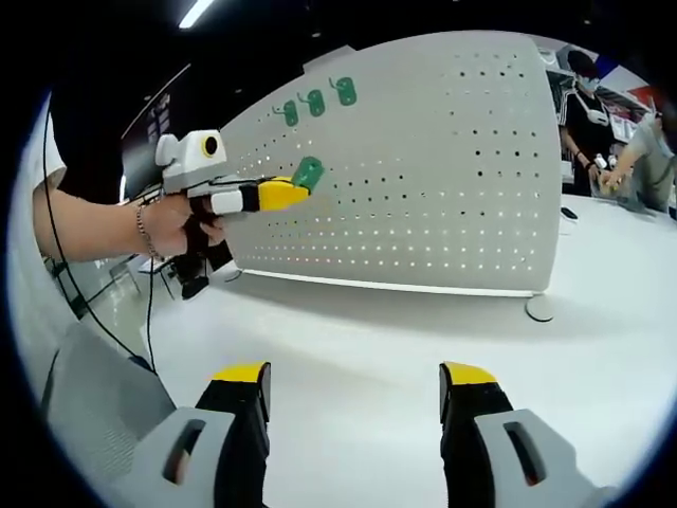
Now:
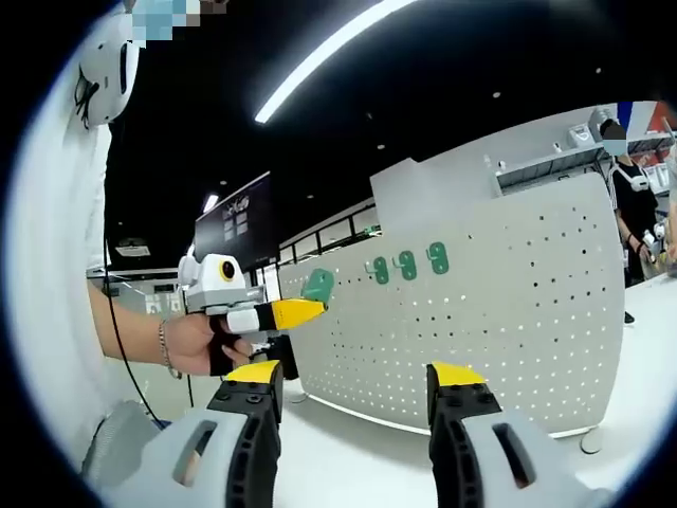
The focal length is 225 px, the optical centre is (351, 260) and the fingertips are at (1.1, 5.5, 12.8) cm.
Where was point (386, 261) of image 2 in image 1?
[295, 103]
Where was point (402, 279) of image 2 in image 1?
[311, 117]
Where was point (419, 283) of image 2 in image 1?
[327, 118]
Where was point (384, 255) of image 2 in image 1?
[293, 98]
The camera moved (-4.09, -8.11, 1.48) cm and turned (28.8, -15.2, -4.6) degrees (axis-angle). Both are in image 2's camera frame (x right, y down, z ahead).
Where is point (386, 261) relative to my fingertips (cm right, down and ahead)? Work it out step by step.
Same point in image 1: (295, 103)
Lens distortion: too large to triangulate
Estimated depth ≈ 36.2 cm
Right of the camera = (x − centre x) × depth / focal length = (386 − 351) × 36.2 / 225 = 5.6 cm
Down from the camera = (y − centre y) × depth / focal length = (261 − 260) × 36.2 / 225 = 0.2 cm
Offset = (right, down, depth) − fingertips = (5.6, 0.2, 36.2) − (1.1, 5.5, 12.8) = (4.5, -5.3, 23.4) cm
Between the fingers? no
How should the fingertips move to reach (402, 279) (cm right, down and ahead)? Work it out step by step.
Same point in image 1: (311, 117)
Lens distortion: too large to triangulate
Estimated depth ≈ 34.2 cm
Right of the camera ≈ 7.9 cm
Down from the camera ≈ 3.0 cm
Offset = (right, down, depth) − fingertips = (7.9, 3.0, 34.2) − (1.1, 5.5, 12.8) = (6.8, -2.5, 21.4) cm
Between the fingers? no
